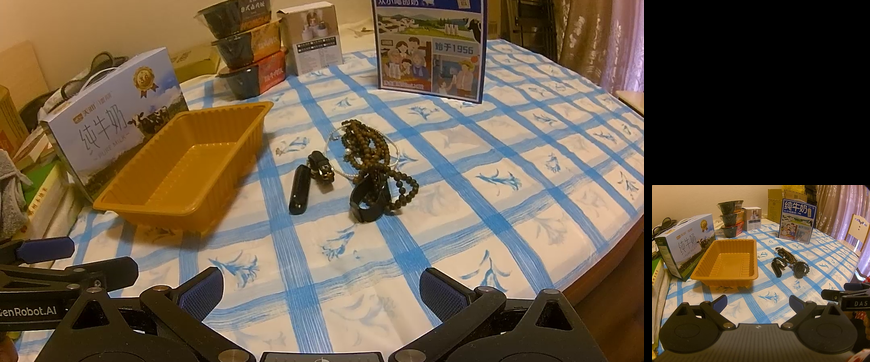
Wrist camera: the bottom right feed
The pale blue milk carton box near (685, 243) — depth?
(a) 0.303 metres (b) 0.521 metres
(a) 0.303 metres
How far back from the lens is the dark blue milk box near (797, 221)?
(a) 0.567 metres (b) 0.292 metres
(a) 0.567 metres
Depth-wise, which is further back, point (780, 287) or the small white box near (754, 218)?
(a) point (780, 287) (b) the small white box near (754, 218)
(b) the small white box near (754, 218)
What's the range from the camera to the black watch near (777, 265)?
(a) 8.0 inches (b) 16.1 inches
(b) 16.1 inches
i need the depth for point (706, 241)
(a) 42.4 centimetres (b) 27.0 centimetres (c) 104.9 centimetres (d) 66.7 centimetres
(a) 42.4 centimetres
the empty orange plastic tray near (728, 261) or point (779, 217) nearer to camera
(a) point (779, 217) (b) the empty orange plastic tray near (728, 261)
(b) the empty orange plastic tray near (728, 261)
